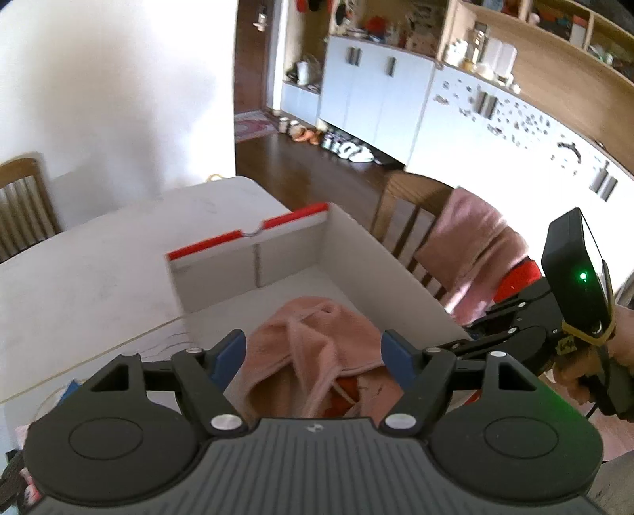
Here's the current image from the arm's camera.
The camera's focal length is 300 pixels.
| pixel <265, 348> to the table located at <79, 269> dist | 13.6 inches |
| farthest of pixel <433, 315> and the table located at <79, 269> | The table located at <79, 269> |
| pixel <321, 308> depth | 12.9 inches |
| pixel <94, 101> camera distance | 28.8 inches |
